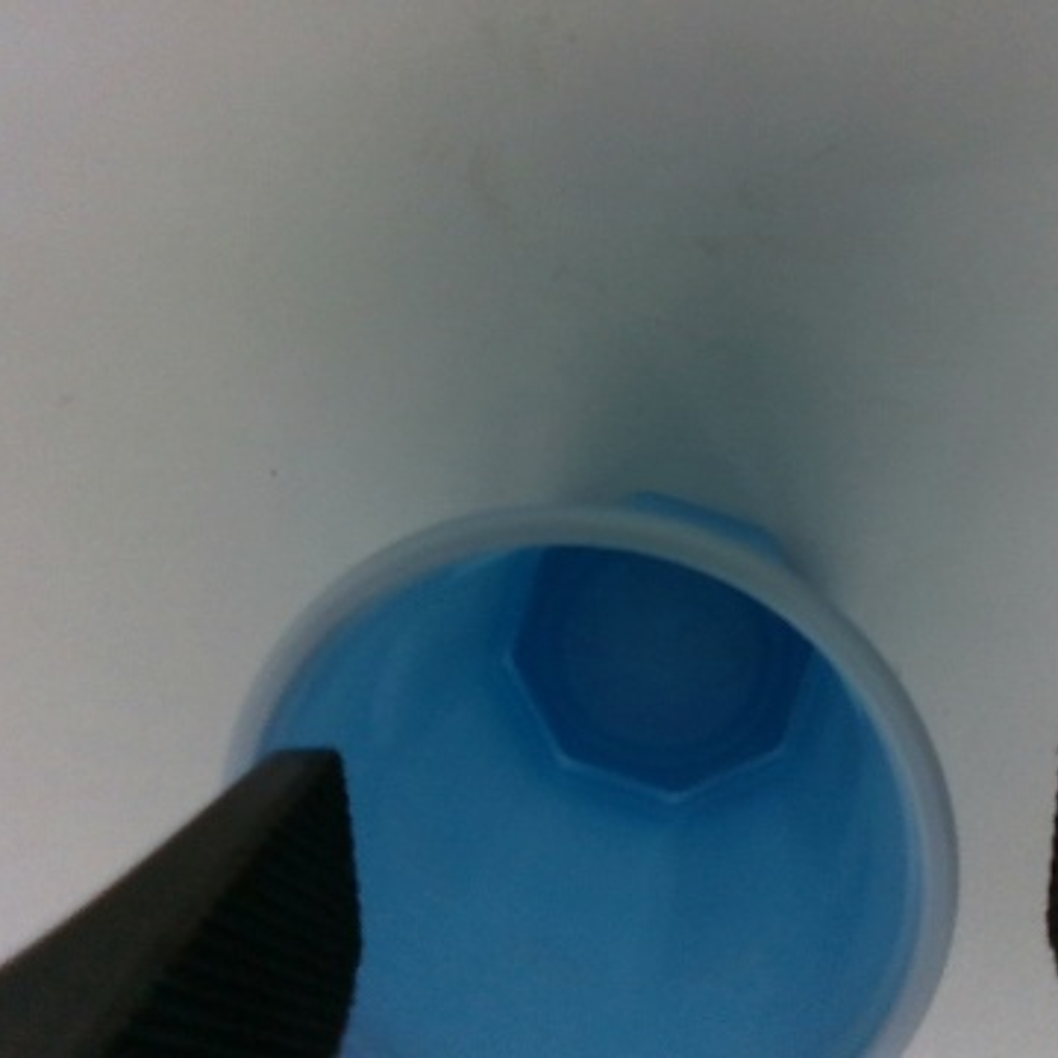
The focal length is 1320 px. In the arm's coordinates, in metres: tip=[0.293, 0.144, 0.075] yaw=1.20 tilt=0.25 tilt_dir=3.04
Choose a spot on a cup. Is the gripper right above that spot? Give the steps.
Cup: pixel (595, 792)
Where the gripper would land: (729, 703)
Error right in the picture ~ -0.019 m
Error up in the picture ~ -0.012 m
Picture right, in the arm's axes = (cos(yaw), sin(yaw)) = (cos(1.20), sin(1.20)) = (0.362, 0.932)
Picture up, in the arm's axes = (-sin(yaw), cos(yaw)) = (-0.932, 0.362)
Move = error right * picture right + error up * picture up = -0.019 * (0.362, 0.932) + (-0.012) * (-0.932, 0.362) = (0.004, -0.022) m
Target = tip + move = (0.293, 0.144) + (0.004, -0.022) = (0.297, 0.122) m
Distance to move = sqrt(0.004**2 + (-0.022)**2) = 0.022 m
Lined up (within 0.02 m)? 0.022 >= 0.02, so no
